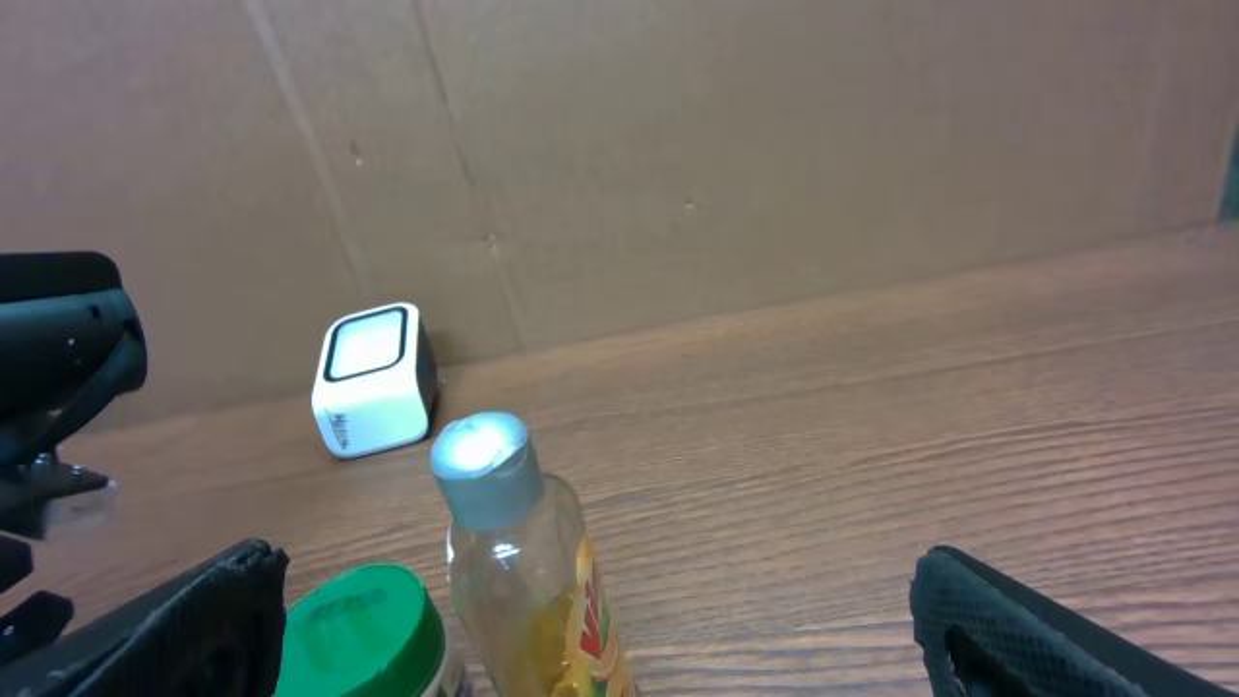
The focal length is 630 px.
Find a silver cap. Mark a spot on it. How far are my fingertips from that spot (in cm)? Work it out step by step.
Where the fingertips would meet: at (612, 576), depth ≈ 9.5 cm
Silver cap: at (484, 461), depth ≈ 18.3 cm
Ahead = object depth - fingertip depth = 18.3 - 9.5 = 8.8 cm
Right of the fingertips ≈ -3.7 cm
Down from the fingertips ≈ -0.1 cm
Straight-line distance = √(ahead² + right² + down²) = √(8.8² + (-3.7)² + (-0.1)²) = 9.5 cm
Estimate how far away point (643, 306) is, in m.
0.632
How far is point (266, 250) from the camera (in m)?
0.635
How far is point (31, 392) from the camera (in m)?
0.255
